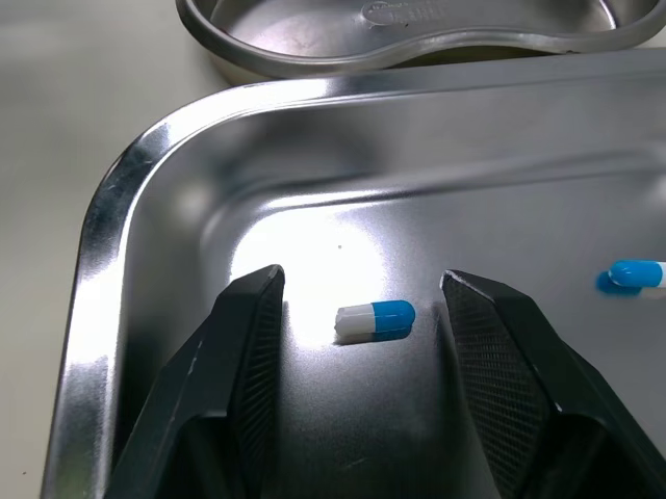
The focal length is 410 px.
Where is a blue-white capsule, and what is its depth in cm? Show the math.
Location: (380, 321)
Endpoints: (335, 325), (414, 318)
Size in pixels = √((414 − 335)² + (325 − 318)²) = 79 px
Real size ≈ 2.1 cm
Depth = focal length × real size / size in pixels = 410 × 2.1 / 79 = 10.9 cm
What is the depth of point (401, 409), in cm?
9.8
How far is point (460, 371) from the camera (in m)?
0.10
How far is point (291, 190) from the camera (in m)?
0.12
